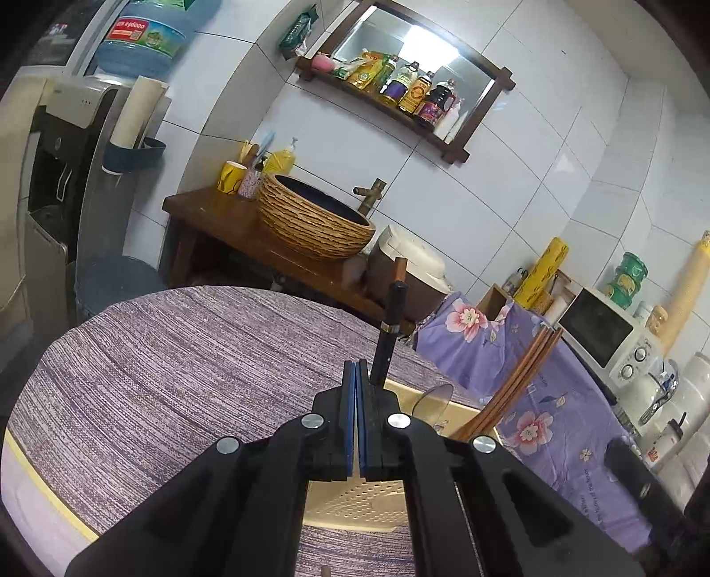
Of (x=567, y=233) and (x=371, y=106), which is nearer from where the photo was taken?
(x=371, y=106)

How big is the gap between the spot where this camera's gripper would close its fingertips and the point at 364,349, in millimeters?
375

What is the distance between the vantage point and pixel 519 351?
35.94 inches

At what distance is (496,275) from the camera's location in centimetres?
122.6

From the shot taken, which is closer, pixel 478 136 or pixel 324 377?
pixel 324 377

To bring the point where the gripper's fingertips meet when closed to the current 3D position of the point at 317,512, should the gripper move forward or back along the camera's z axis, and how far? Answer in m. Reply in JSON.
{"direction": "forward", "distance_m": 0.042}

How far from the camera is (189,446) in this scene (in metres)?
0.19

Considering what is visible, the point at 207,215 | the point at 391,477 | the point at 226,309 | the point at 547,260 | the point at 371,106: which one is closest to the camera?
the point at 391,477

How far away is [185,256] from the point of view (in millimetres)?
662

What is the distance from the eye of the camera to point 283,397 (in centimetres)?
31.1

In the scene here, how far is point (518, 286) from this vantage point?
3.711ft

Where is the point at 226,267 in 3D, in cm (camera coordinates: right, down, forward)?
(-47.8, -11.5, 93.3)

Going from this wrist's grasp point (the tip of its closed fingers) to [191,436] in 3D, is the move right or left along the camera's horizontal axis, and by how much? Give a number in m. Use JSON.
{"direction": "left", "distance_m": 0.157}

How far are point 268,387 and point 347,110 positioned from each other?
102.1 cm

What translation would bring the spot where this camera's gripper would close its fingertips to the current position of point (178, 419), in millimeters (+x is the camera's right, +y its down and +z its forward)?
(-172, 84, 75)

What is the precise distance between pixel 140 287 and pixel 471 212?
1.27m

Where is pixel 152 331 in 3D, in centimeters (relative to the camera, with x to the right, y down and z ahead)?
(-24.6, 4.0, 26.2)

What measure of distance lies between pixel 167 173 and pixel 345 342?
0.69 meters

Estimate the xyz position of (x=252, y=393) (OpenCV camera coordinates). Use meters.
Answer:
(-0.121, 0.111, 0.290)

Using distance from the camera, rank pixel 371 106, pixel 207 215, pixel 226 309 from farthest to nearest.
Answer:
pixel 371 106 → pixel 207 215 → pixel 226 309

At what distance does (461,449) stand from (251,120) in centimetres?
108.1

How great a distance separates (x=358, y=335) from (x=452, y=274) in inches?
33.02

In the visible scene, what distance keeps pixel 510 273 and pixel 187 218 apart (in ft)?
4.54

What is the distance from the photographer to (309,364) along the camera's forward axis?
387 millimetres

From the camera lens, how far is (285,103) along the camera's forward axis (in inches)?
33.47

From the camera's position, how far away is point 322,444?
7.3 centimetres

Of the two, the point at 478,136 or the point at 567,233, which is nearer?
the point at 478,136
